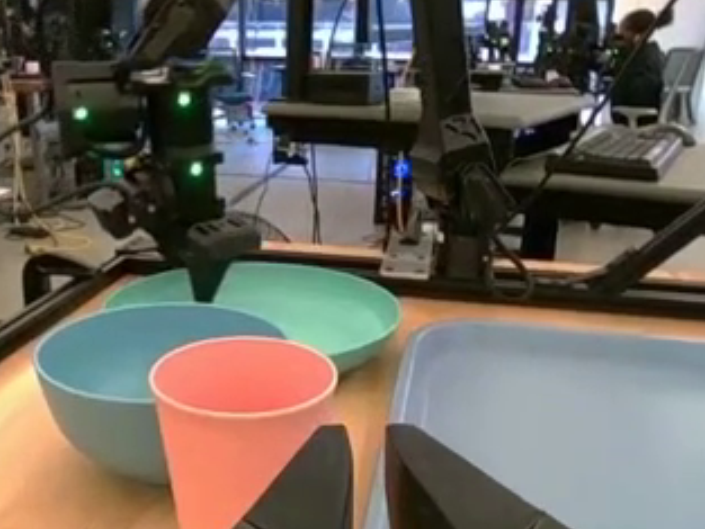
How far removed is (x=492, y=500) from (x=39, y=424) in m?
0.475

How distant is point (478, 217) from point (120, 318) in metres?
0.392

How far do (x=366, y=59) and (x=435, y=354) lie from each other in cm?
78.6

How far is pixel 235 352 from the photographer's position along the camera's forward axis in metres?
0.362

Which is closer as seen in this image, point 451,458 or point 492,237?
point 451,458

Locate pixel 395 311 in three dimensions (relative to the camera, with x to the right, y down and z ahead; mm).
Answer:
(35, 41, 622)

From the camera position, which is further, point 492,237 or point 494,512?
point 492,237

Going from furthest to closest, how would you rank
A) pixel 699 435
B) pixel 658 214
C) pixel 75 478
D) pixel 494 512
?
pixel 658 214
pixel 699 435
pixel 75 478
pixel 494 512

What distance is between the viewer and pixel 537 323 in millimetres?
703

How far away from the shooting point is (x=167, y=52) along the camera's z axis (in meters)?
0.582

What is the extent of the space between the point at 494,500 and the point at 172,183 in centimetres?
56.5

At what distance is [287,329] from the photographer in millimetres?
667

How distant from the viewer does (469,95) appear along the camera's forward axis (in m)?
0.706

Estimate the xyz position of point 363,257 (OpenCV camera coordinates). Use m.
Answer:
(0.011, -0.006, 0.828)

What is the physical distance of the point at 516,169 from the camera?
113.4 centimetres

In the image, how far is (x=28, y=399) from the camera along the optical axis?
1.689ft

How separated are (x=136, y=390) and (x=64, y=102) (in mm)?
253

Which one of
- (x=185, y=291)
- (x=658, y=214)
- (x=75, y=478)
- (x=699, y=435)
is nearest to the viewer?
(x=75, y=478)

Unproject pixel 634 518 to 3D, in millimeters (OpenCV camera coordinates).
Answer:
(159, 145, 417)

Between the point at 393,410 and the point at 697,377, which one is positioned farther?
the point at 697,377

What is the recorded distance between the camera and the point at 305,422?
29.9 cm

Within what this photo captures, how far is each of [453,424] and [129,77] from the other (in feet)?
1.202

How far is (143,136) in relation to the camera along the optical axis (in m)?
0.613
